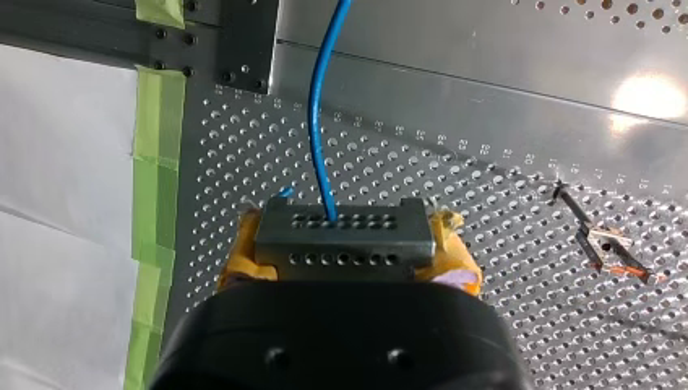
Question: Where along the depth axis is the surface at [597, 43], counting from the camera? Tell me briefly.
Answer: Looks like 41.9 cm.

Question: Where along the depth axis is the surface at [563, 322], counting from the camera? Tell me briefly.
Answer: Looks like 50.5 cm.

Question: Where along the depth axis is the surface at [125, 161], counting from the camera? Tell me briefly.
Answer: Looks like 56.0 cm.

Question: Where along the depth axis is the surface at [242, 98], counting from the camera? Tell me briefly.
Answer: Looks like 49.9 cm.

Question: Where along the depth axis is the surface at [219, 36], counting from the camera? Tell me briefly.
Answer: Looks like 48.4 cm.

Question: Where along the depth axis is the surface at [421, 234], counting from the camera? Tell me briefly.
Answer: Looks like 11.8 cm.

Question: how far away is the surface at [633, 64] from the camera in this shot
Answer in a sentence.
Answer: It's about 41.9 cm away.

